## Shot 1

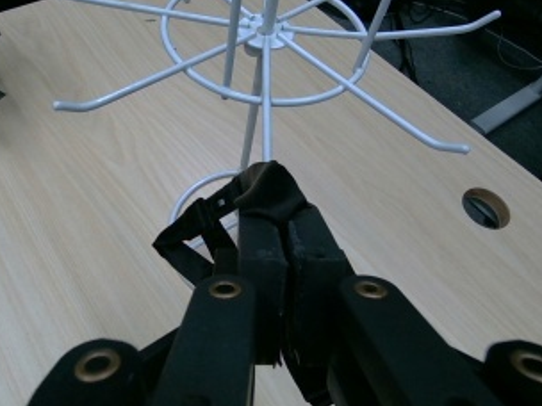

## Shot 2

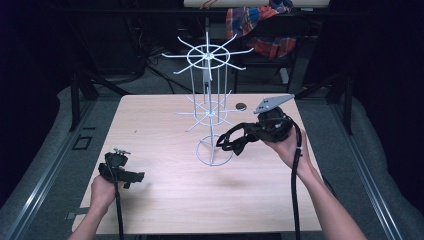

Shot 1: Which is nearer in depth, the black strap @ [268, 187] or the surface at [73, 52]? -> the black strap @ [268, 187]
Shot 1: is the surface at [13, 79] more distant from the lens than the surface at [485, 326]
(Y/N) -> Y
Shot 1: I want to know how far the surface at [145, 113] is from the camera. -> approximately 16.2 inches
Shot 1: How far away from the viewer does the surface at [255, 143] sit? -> approximately 16.2 inches
